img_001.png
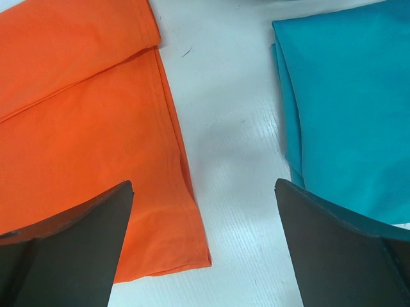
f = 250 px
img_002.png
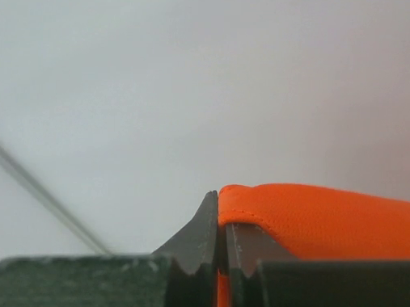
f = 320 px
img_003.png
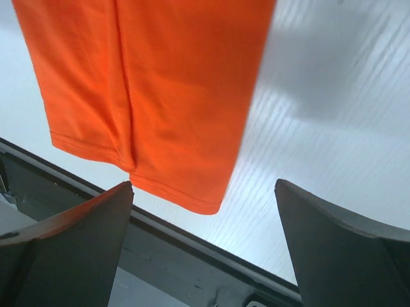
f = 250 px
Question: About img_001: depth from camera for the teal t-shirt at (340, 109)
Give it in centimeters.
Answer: around 21.2 centimetres

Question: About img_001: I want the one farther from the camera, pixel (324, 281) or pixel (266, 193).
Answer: pixel (266, 193)

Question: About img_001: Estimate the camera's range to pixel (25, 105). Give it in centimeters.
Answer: around 28.3 centimetres

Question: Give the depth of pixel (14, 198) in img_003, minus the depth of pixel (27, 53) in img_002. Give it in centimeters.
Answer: -7.0 centimetres

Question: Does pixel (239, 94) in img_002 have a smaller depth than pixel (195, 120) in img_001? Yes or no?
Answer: no

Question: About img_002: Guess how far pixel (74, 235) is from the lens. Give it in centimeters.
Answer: around 90.4 centimetres

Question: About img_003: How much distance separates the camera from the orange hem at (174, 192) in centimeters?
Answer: around 25.7 centimetres

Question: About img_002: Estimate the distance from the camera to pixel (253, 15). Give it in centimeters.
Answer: around 29.9 centimetres

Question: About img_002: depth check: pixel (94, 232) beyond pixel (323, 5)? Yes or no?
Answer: yes

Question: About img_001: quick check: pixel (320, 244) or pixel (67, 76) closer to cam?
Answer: pixel (320, 244)

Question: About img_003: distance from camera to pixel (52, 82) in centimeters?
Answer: around 23.6 centimetres

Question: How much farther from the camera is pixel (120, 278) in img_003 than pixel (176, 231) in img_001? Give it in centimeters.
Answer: 16.6 centimetres

